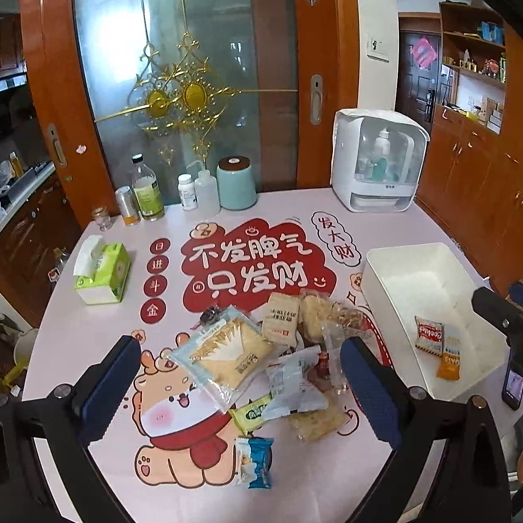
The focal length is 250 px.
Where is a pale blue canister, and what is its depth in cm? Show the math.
Position in the image: (237, 182)
Opposite edges: (218, 186), (254, 180)
Size in the image = √((254 - 218)² + (186 - 180)²) = 36 px
Physical size ≈ 10.1 cm
Distance from the camera = focal length · physical size / size in the image = 250 · 10.1 / 36 = 70.1 cm
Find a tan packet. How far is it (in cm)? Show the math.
Position in the image: (281, 319)
Opposite edges: (263, 317), (298, 321)
Size in the image = √((298 - 263)² + (321 - 317)²) = 35 px
Physical size ≈ 6.1 cm
Distance from the camera = focal length · physical size / size in the image = 250 · 6.1 / 35 = 43.6 cm
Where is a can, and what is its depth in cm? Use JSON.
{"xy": [127, 205], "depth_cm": 67.1}
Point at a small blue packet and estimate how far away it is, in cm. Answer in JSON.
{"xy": [254, 462], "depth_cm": 26.9}
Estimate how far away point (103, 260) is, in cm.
50.2
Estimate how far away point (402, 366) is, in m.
0.328
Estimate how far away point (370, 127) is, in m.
0.527
